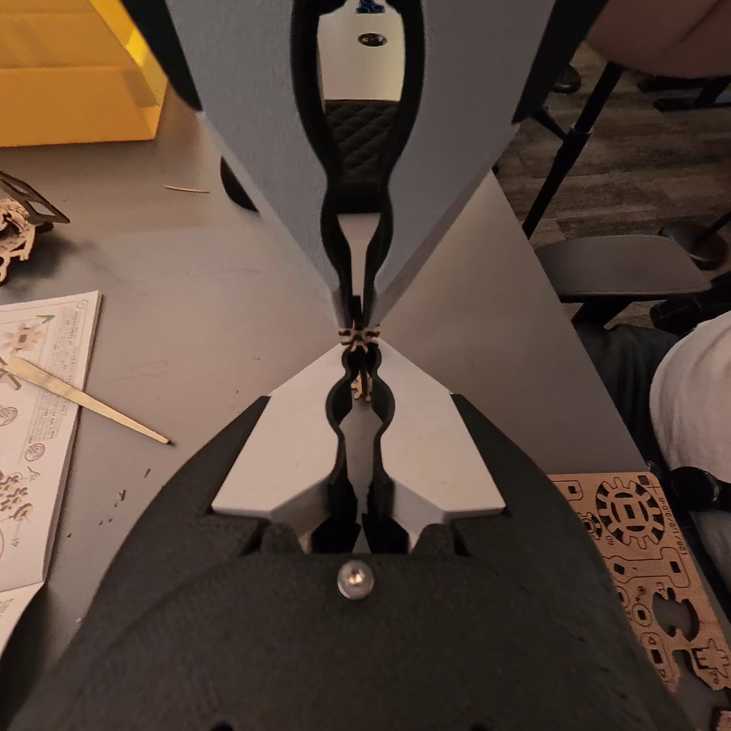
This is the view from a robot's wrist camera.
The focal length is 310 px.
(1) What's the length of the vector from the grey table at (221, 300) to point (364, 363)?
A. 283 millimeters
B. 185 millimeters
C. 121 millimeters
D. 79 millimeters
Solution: C
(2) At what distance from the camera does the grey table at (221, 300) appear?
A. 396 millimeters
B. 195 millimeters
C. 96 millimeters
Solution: B
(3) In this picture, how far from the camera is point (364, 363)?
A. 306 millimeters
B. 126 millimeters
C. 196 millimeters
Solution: B
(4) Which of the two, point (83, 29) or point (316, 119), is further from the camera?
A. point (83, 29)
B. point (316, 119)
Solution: A
